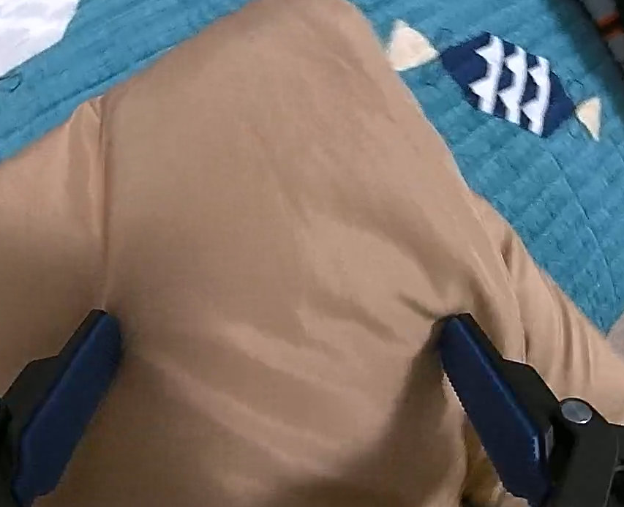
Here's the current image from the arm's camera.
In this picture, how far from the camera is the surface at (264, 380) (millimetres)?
Seen from the camera, the surface at (264, 380) lies at a depth of 133 mm.
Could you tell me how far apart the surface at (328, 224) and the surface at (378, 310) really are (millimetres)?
The estimated distance from the surface at (378, 310) to the surface at (328, 224) is 31 mm.
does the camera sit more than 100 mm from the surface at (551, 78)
yes
